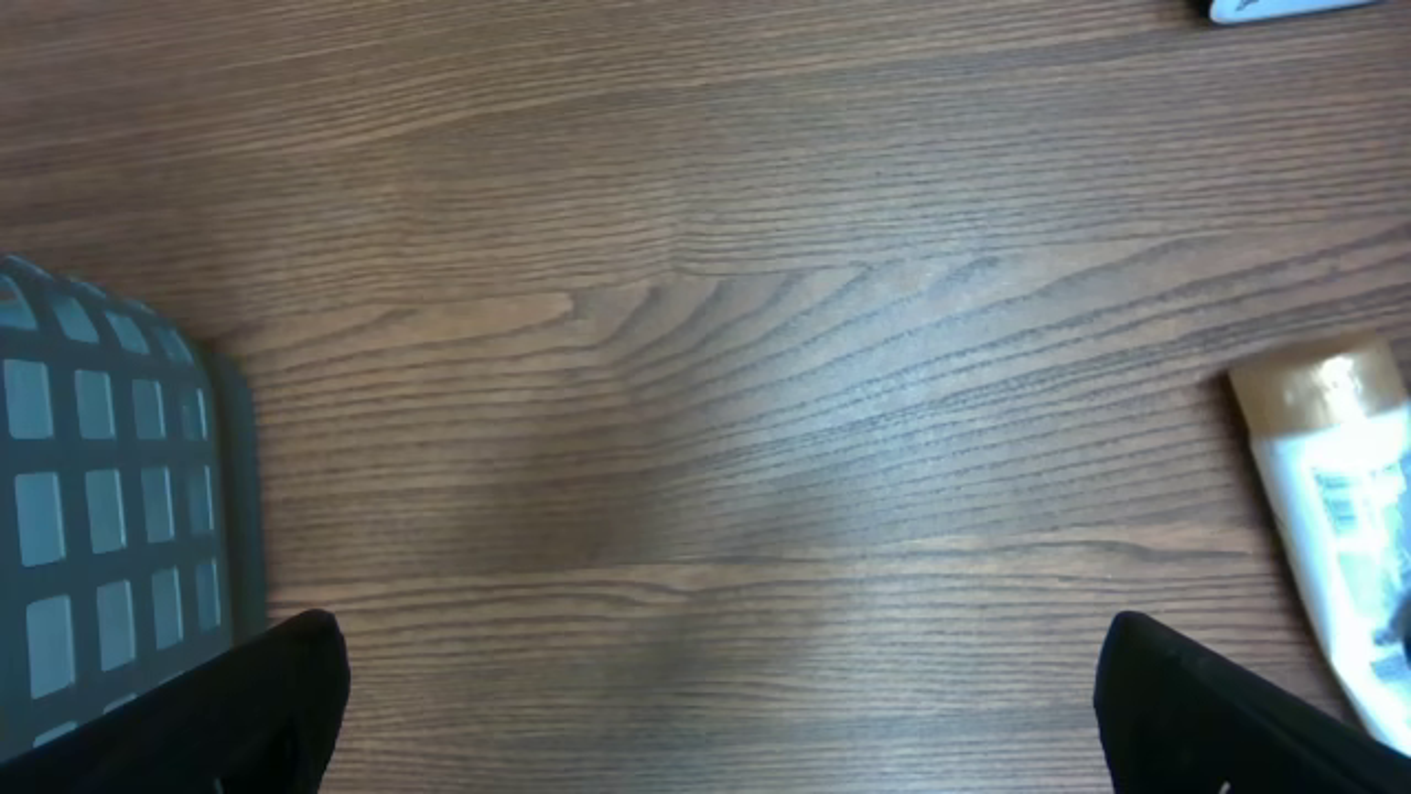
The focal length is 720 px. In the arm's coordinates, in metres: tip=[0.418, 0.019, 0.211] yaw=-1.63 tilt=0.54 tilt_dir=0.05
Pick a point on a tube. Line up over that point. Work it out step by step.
Tube: pixel (1334, 508)
Spot straight below the gripper: (738, 519)
Offset right in the image: about 0.232 m
Offset up in the image: about 0.008 m
Image right, in the arm's axes = (cos(yaw), sin(yaw)) = (cos(-1.63), sin(-1.63)) = (-0.059, -0.998)
Image up, in the arm's axes = (-sin(yaw), cos(yaw)) = (0.998, -0.059)
Move = offset right * image right + offset up * image up = 0.232 * (-0.059, -0.998) + 0.008 * (0.998, -0.059) = (-0.006, -0.232) m
Goal = tip + move = (0.418, 0.019) + (-0.006, -0.232) = (0.412, -0.213) m
Distance to move = sqrt((-0.006)^2 + (-0.232)^2) = 0.232 m
Already lined up (within 0.02 m)? 0.232 >= 0.02, so no
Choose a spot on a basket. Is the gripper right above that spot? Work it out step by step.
Basket: pixel (100, 530)
Spot straight below the gripper: (738, 519)
Offset right in the image: about -0.198 m
Offset up in the image: about 0.002 m
Image right, in the arm's axes = (cos(yaw), sin(yaw)) = (cos(-1.63), sin(-1.63)) = (-0.059, -0.998)
Image up, in the arm's axes = (-sin(yaw), cos(yaw)) = (0.998, -0.059)
Move = offset right * image right + offset up * image up = -0.198 * (-0.059, -0.998) + 0.002 * (0.998, -0.059) = (0.014, 0.197) m
Goal = tip + move = (0.418, 0.019) + (0.014, 0.197) = (0.432, 0.216) m
Distance to move = sqrt(0.014^2 + 0.197^2) = 0.197 m
Lined up (within 0.02 m)? 0.197 >= 0.02, so no
